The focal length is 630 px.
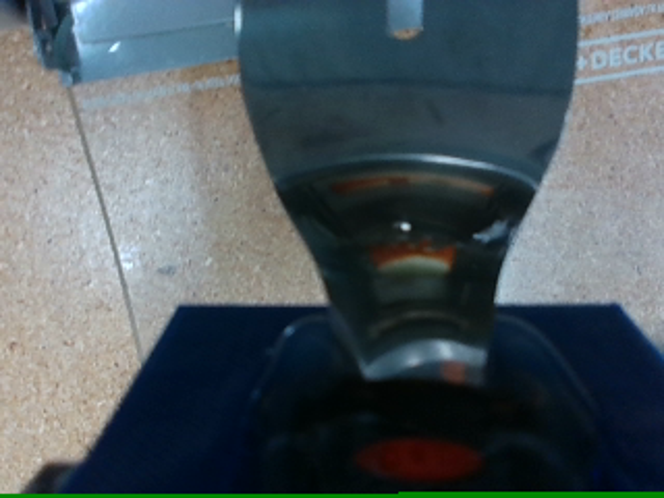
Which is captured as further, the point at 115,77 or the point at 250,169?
the point at 250,169

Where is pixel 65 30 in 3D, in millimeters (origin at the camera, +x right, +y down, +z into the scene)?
(-70, -55, 161)

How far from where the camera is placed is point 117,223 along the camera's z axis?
0.786 feet

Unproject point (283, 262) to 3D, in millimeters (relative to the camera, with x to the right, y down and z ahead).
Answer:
(-23, 6, 244)

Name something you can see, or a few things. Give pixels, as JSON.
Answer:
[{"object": "dark blue mat", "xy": [177, 395]}]

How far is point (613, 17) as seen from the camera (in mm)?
236

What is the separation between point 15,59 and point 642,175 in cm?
23.6

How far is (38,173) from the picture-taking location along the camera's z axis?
0.775 ft

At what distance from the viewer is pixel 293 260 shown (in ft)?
0.801

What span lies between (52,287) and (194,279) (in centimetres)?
5.3

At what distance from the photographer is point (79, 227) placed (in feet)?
0.786

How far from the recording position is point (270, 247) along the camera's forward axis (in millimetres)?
243

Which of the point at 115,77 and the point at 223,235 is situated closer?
the point at 115,77

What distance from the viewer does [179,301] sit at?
24.4cm

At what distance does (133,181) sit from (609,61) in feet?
0.600

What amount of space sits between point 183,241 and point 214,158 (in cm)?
3.4

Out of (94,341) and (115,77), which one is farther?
(94,341)

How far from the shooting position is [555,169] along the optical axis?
24.3cm
